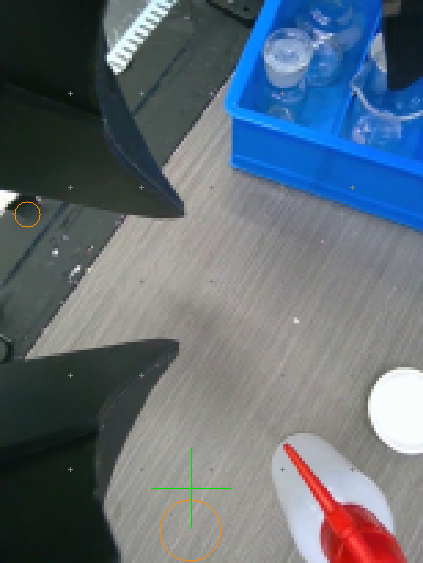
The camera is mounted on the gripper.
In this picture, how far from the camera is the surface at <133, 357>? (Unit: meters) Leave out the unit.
0.111

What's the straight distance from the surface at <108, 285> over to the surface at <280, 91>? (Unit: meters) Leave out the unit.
0.227

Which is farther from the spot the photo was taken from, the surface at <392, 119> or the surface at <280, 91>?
surface at <392, 119>

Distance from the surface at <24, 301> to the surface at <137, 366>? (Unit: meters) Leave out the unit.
0.276

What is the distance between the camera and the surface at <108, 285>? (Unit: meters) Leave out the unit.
0.326

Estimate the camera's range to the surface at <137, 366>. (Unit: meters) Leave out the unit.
0.100

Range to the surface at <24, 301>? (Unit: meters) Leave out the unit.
0.326

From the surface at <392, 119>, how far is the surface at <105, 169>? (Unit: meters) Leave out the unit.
0.342

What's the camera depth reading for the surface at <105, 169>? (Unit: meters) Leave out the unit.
0.089

